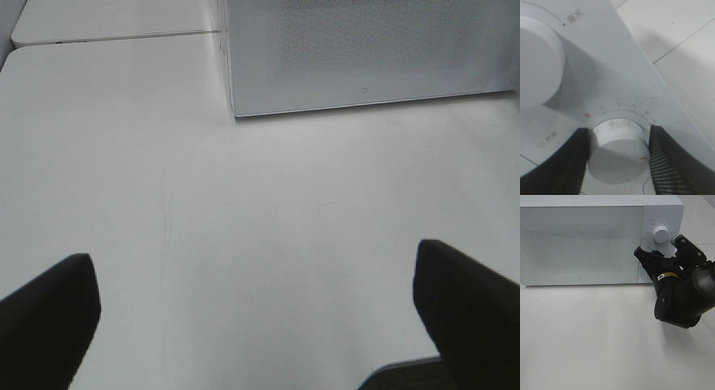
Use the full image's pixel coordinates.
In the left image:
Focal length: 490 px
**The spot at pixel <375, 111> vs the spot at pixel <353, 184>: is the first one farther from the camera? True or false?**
True

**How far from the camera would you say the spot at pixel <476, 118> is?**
Along the camera's viewing axis, the spot at pixel <476, 118> is 23.3 inches out.

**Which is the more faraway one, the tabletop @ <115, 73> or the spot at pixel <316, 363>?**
Comparing the spot at pixel <316, 363> and the tabletop @ <115, 73>, the more distant object is the tabletop @ <115, 73>.

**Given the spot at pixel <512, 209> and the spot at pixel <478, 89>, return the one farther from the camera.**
Between the spot at pixel <512, 209> and the spot at pixel <478, 89>, the more distant from the lens is the spot at pixel <478, 89>.

